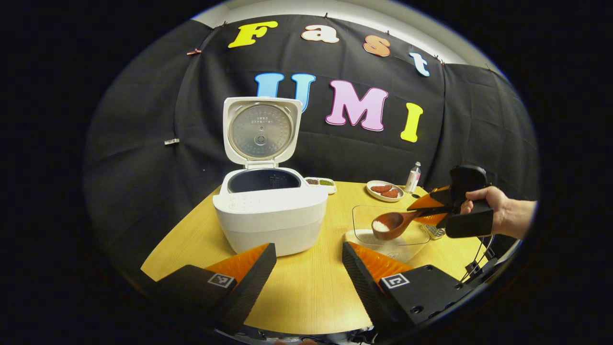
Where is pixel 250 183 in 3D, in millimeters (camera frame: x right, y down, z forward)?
(-186, 25, 481)

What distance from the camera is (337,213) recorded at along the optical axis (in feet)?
1.750

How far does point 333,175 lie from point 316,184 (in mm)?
184

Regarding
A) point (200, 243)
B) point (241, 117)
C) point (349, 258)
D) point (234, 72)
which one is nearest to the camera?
point (349, 258)

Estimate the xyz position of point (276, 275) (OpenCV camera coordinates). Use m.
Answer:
(-0.067, 0.249, 0.269)

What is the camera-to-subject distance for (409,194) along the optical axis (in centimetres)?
70.8

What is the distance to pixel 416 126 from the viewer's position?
2.502ft

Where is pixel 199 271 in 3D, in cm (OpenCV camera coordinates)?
(-7.2, 7.2, 6.4)

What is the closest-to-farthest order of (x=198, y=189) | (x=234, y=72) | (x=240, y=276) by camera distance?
(x=240, y=276) < (x=234, y=72) < (x=198, y=189)

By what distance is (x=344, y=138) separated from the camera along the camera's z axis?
0.799 m

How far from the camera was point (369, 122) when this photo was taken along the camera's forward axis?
2.506 ft

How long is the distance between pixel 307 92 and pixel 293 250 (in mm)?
802

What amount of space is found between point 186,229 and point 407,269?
0.542m

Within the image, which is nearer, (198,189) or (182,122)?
(182,122)

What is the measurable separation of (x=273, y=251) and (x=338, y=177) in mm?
783

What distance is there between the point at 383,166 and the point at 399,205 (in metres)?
0.348

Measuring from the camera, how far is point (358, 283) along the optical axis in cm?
8.4

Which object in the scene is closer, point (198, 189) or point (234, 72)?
point (234, 72)

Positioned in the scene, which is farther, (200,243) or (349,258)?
(200,243)

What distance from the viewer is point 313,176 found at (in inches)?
34.70

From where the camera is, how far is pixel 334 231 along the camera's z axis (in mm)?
441

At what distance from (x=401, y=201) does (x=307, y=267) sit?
0.567m

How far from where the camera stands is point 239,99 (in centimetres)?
35.6
